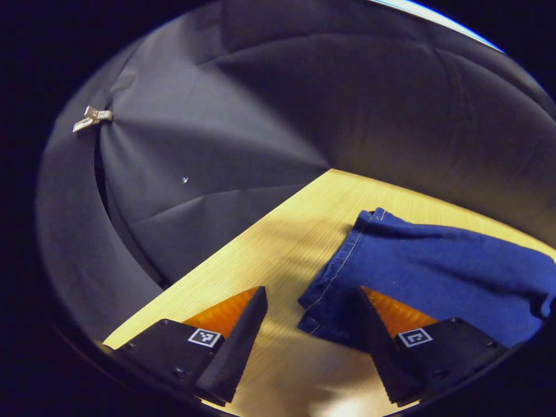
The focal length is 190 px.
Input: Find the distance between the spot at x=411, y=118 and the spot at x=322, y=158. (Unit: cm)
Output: 19.9
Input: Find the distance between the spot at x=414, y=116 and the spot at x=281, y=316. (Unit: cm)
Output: 31.5
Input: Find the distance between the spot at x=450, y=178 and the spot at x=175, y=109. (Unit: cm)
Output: 52.7
